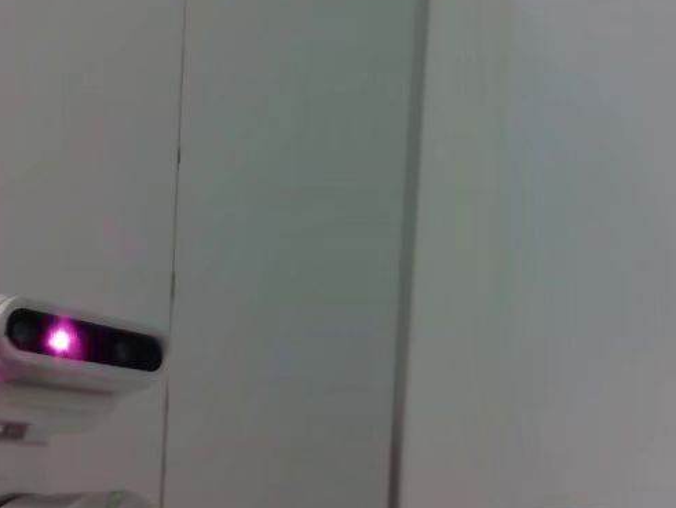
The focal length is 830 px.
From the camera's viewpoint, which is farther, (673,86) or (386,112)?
(386,112)

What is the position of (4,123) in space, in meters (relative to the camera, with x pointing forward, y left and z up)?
(1.192, 0.464, 0.183)

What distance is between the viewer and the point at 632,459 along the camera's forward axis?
0.656 meters

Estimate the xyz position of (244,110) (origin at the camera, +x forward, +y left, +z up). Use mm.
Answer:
(1216, 136, 209)

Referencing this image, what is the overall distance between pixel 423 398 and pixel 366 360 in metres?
0.134

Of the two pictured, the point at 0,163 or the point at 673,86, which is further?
the point at 0,163

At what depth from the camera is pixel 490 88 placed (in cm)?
93.3

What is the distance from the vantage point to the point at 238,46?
47.33 inches

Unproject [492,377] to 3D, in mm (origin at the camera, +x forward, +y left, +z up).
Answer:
(945, -175, -141)

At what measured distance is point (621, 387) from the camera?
66.9 centimetres

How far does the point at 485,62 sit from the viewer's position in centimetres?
94.7

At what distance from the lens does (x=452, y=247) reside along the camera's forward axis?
107.4 centimetres

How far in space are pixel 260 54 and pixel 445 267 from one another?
0.413 metres

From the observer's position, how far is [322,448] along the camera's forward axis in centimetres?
130.7

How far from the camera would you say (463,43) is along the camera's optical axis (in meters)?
1.024

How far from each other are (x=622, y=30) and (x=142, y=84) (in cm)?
74.7

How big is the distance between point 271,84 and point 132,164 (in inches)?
9.08

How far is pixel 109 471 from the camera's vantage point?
129.0 centimetres

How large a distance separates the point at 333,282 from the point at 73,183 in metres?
0.401

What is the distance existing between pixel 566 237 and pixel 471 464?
1.221 ft
